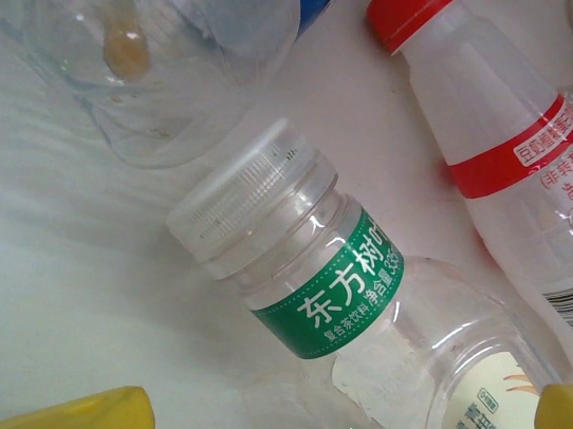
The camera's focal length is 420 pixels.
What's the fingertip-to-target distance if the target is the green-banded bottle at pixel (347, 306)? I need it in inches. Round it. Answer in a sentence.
Right now, the green-banded bottle at pixel (347, 306) is 1 inch from the gripper tips.

